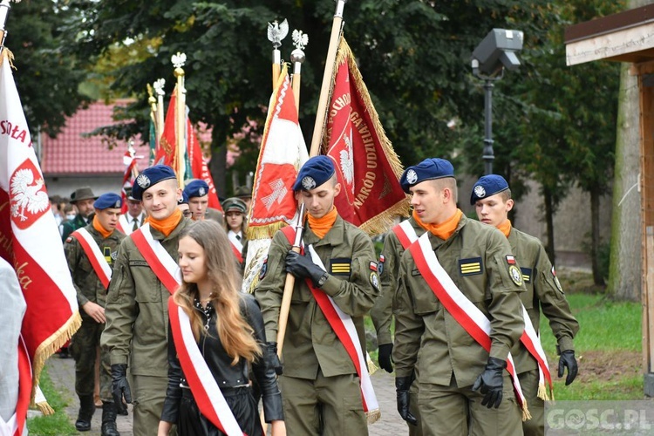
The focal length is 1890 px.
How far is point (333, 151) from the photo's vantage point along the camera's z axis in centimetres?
1401

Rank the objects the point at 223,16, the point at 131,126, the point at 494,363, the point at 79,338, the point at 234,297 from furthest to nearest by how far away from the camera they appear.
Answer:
the point at 131,126, the point at 223,16, the point at 79,338, the point at 494,363, the point at 234,297

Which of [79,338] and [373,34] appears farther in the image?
[373,34]

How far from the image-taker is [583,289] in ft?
151

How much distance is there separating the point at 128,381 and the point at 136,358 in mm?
350

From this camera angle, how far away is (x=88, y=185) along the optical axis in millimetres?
72006

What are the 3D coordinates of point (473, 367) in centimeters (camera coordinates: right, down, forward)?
(83, 85, 1072)

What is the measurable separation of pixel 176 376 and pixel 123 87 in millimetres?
27018

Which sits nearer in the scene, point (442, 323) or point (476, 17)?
point (442, 323)

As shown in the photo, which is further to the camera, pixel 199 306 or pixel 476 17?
pixel 476 17

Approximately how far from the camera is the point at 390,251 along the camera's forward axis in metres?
13.5

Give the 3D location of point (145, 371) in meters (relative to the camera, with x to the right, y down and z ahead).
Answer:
(-1.17, 0.98, 12.16)

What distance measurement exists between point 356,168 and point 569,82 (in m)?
27.4

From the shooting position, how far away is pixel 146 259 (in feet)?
40.5

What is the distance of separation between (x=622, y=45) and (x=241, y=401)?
1000cm

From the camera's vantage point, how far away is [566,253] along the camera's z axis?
219 ft

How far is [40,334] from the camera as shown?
32.2 ft

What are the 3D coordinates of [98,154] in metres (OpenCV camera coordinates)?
(-8.83, -2.45, 73.23)

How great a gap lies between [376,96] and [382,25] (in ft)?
8.45

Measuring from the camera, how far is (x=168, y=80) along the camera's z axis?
34.7m

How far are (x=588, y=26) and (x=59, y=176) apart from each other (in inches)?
2176

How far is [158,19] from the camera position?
34.9 meters

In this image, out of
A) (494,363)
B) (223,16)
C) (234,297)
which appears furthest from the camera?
(223,16)
